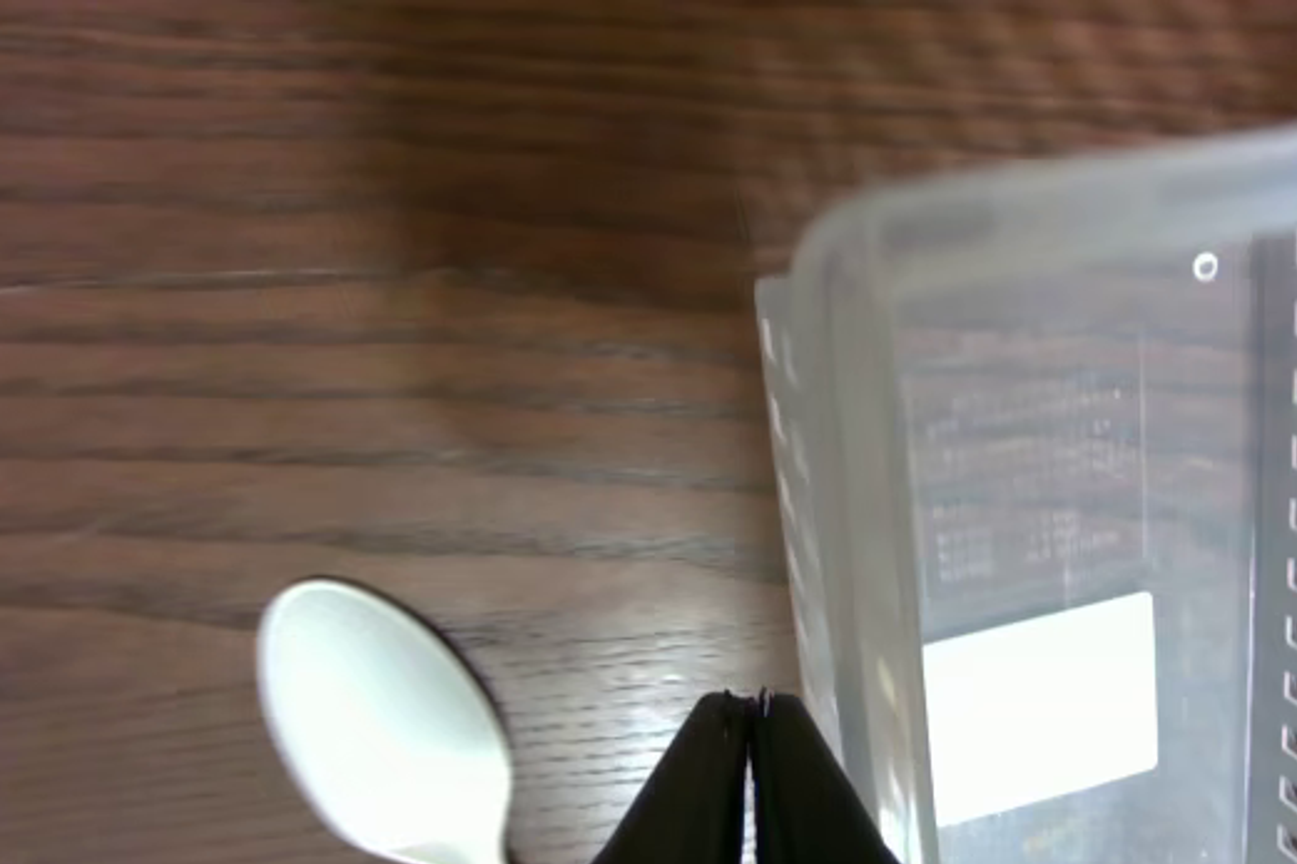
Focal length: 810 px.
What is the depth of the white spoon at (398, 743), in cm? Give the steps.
Actual size ≈ 4.0 cm
Edges: (315, 807), (476, 686)
Size in pixels = sqrt((476 - 315)^2 + (807 - 686)^2) = 201 px
Depth = focal length * actual size / size in pixels = 810 * 4.0 / 201 = 16.1 cm
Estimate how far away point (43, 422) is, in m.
0.13
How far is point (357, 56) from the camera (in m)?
0.13
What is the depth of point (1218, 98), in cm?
15.4
